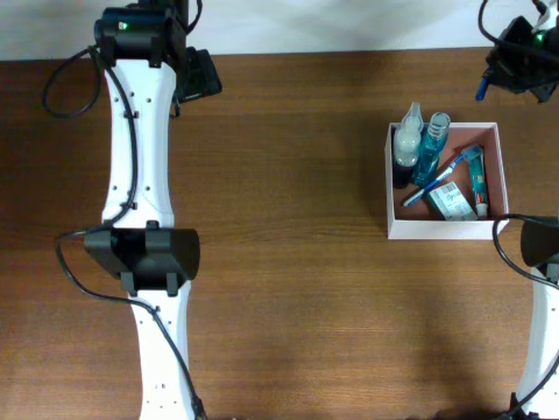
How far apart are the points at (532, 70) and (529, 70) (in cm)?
0.5
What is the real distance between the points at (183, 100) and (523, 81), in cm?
46.4
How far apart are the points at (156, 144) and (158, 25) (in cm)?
12.5
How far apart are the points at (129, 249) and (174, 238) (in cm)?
8.4
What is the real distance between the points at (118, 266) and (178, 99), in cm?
26.7
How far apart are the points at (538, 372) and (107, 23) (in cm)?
64.6
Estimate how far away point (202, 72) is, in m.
0.75
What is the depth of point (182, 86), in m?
0.72
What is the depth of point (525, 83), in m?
0.69
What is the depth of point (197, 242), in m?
0.65
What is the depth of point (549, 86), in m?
0.71
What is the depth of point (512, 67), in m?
0.69
